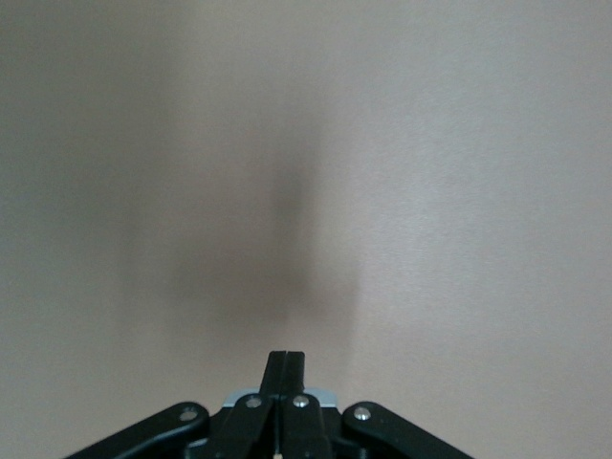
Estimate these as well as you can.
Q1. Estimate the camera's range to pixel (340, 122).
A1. It's about 7.2 in away.

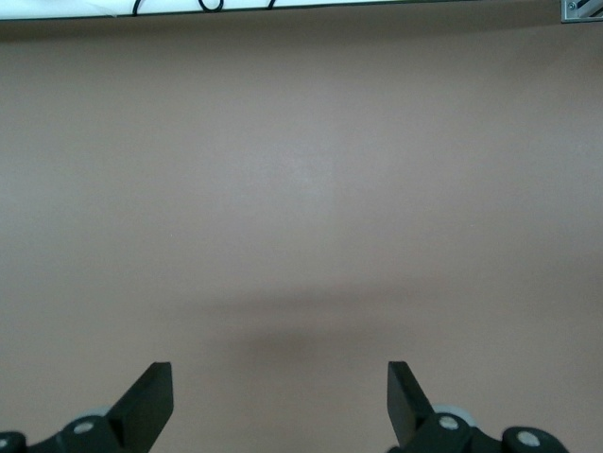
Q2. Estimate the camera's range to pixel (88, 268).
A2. It's about 23.4 in away.

